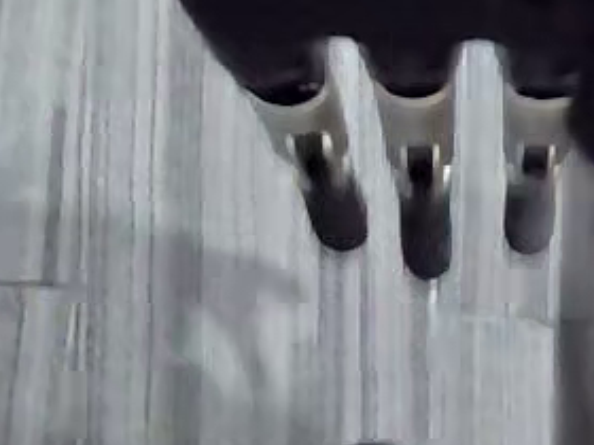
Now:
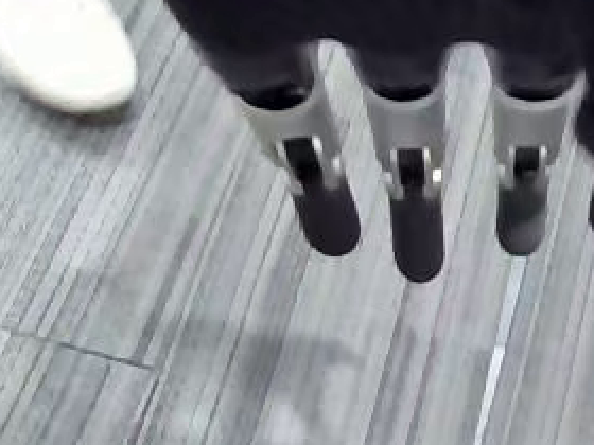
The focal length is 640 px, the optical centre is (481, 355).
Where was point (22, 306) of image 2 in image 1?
out of view
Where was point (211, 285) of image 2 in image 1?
[102, 182]
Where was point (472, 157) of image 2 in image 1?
out of view
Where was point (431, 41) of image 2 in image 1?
on the gripper
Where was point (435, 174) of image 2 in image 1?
on the gripper
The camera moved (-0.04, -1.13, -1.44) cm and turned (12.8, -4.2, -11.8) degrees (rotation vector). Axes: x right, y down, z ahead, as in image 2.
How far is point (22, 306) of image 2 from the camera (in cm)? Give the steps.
Same point in image 1: out of view, so can't triangulate
Depth by eye: about 53.0 cm
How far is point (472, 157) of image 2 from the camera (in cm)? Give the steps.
Same point in image 1: out of view, so can't triangulate
Depth by eye: about 66.1 cm
